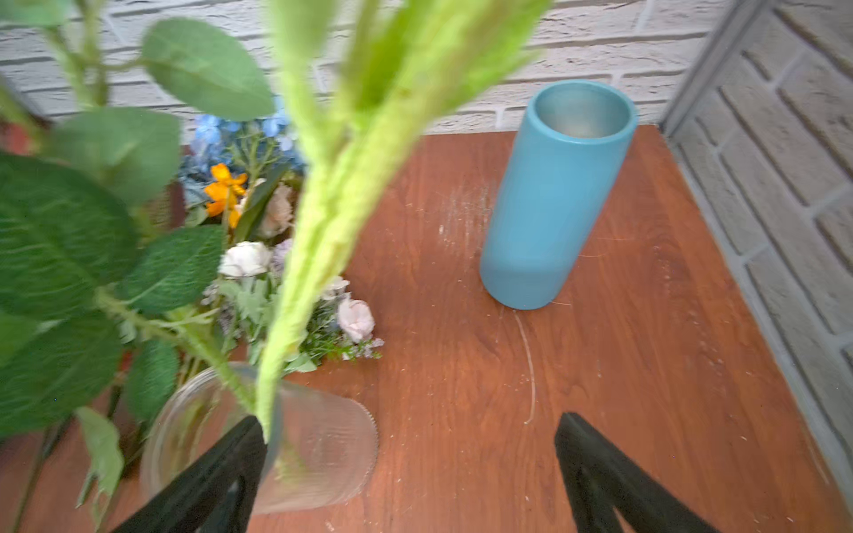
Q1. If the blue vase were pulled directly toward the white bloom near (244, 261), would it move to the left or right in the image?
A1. left

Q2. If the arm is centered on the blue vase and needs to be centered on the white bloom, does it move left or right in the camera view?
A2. left

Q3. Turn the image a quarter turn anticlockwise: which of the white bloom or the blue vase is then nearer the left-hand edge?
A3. the blue vase

